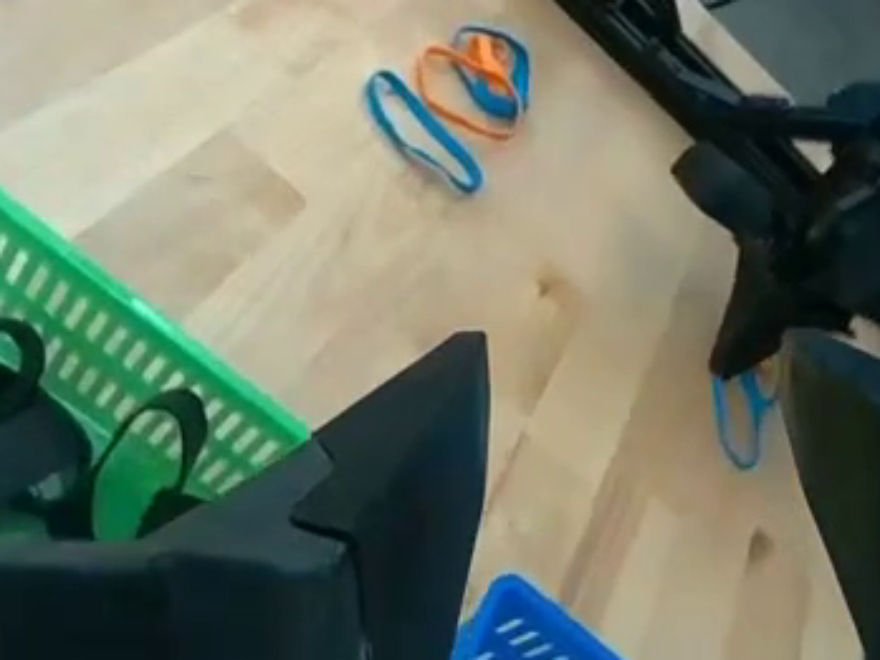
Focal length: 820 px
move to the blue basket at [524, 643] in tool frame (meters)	0.02 left, then 0.17 down, then 0.12 forward
